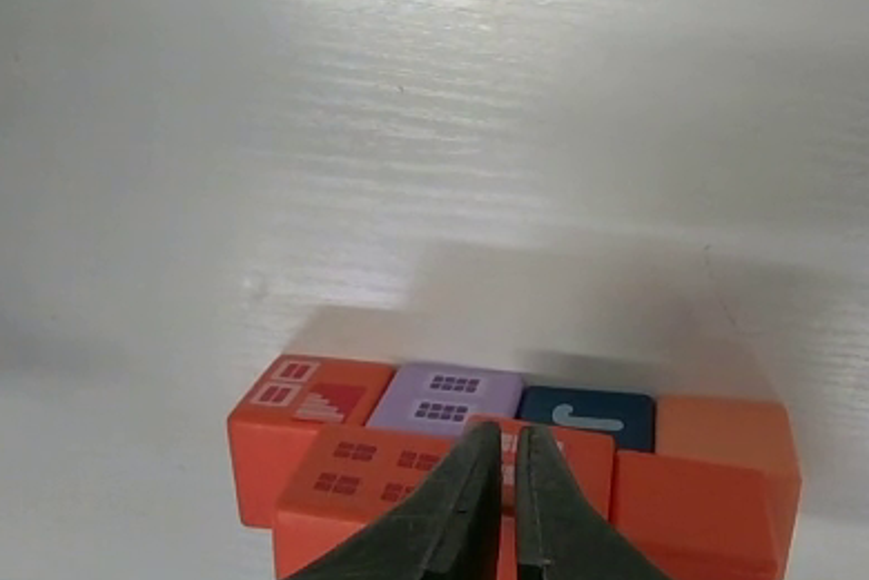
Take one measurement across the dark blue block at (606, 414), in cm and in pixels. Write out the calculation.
Physical size ≈ 3.0 cm
Edge pixels: (525, 394), (653, 426)
Apparent size = √((653 - 525)² + (426 - 394)²) = 132 px
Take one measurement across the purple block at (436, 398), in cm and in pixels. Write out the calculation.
Physical size ≈ 3.0 cm
Edge pixels: (385, 393), (515, 407)
Apparent size = √((515 - 385)² + (407 - 393)²) = 131 px
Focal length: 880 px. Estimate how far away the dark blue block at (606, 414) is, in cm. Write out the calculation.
Distance from the camera = focal length · physical size / apparent size = 880 · 3.0 / 132 = 20.0 cm
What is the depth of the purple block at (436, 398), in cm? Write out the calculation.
Distance from the camera = focal length · physical size / apparent size = 880 · 3.0 / 131 = 20.2 cm
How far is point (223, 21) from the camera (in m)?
0.178
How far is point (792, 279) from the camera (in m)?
0.186
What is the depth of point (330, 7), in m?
0.174
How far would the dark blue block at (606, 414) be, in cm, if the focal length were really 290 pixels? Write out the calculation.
Distance from the camera = focal length · physical size / apparent size = 290 · 3.0 / 132 = 6.6 cm
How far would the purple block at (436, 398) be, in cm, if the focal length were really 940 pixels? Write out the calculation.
Distance from the camera = focal length · physical size / apparent size = 940 · 3.0 / 131 = 21.5 cm
